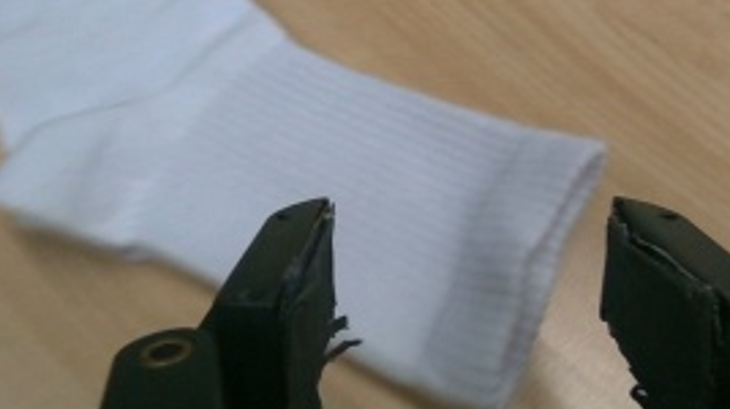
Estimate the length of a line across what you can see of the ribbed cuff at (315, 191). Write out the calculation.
Actual span ≈ 11.1 cm
Endpoints: (184, 141), (552, 283)
Span in pixels = √((552 - 184)² + (283 - 141)²) = 394 px
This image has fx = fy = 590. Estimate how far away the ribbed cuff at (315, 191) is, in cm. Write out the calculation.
Depth = focal length × actual span / span in pixels = 590 × 11.1 / 394 = 16.6 cm
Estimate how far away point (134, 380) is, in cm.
6.2
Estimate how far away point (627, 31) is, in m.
0.186
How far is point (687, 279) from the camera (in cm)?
7.4
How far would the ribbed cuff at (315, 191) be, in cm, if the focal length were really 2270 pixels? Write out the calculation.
Depth = focal length × actual span / span in pixels = 2270 × 11.1 / 394 = 64.0 cm
